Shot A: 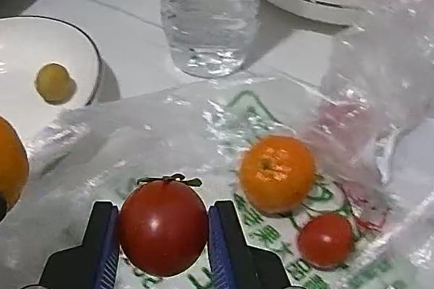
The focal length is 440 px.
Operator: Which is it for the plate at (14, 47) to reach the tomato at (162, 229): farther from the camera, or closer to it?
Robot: closer
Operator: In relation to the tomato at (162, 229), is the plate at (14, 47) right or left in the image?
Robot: left
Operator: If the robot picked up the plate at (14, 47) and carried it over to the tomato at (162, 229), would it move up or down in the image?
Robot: down
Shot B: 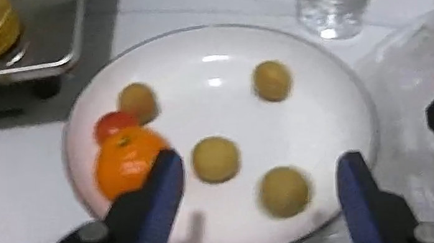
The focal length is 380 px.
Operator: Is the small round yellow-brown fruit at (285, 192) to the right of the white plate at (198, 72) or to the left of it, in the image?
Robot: right
